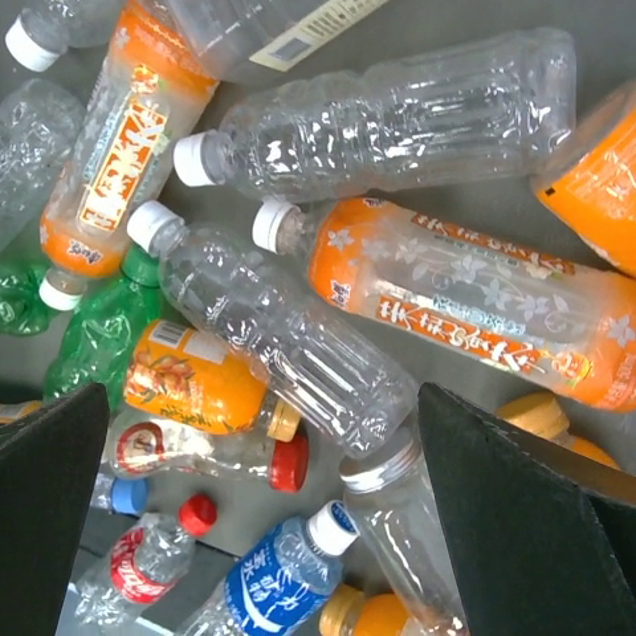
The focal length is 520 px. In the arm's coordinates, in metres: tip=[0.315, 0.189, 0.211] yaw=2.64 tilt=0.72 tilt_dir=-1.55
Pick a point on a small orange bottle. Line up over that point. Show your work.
Small orange bottle: pixel (535, 414)
Spot straight below the gripper: (371, 297)
Offset right in the image ≈ 0.088 m
Offset up in the image ≈ -0.062 m
Image right, in the arm's axes = (cos(yaw), sin(yaw)) = (cos(2.64), sin(2.64)) = (-0.877, 0.481)
Image up, in the arm's axes = (-sin(yaw), cos(yaw)) = (-0.481, -0.877)
Move = offset right × image right + offset up × image up = 0.088 × (-0.877, 0.481) + (-0.062) × (-0.481, -0.877) = (-0.047, 0.097) m
Target = tip + move = (0.315, 0.189) + (-0.047, 0.097) = (0.268, 0.286) m
Length of the move = √((-0.047)² + 0.097²) = 0.108 m
Lined up before moving (within 0.02 m)? 0.108 ≥ 0.02, so no
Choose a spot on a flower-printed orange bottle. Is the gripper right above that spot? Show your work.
Flower-printed orange bottle: pixel (588, 334)
Spot straight below the gripper: (371, 297)
Offset right in the image ≈ 0.102 m
Offset up in the image ≈ -0.007 m
Image right, in the arm's axes = (cos(yaw), sin(yaw)) = (cos(2.64), sin(2.64)) = (-0.877, 0.481)
Image up, in the arm's axes = (-sin(yaw), cos(yaw)) = (-0.481, -0.877)
Move = offset right × image right + offset up × image up = 0.102 × (-0.877, 0.481) + (-0.007) × (-0.481, -0.877) = (-0.086, 0.055) m
Target = tip + move = (0.315, 0.189) + (-0.086, 0.055) = (0.229, 0.244) m
Length of the move = √((-0.086)² + 0.055²) = 0.102 m
Lined up (within 0.02 m)? 0.102 ≥ 0.02, so no
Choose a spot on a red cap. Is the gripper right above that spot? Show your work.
Red cap: pixel (198, 516)
Spot straight below the gripper: (371, 297)
Offset right in the image ≈ -0.140 m
Offset up in the image ≈ -0.203 m
Image right, in the arm's axes = (cos(yaw), sin(yaw)) = (cos(2.64), sin(2.64)) = (-0.877, 0.481)
Image up, in the arm's axes = (-sin(yaw), cos(yaw)) = (-0.481, -0.877)
Move = offset right × image right + offset up × image up = -0.140 × (-0.877, 0.481) + (-0.203) × (-0.481, -0.877) = (0.220, 0.111) m
Target = tip + move = (0.315, 0.189) + (0.220, 0.111) = (0.535, 0.300) m
Length of the move = √(0.220² + 0.111²) = 0.246 m
Lined up (within 0.02 m)? 0.246 ≥ 0.02, so no
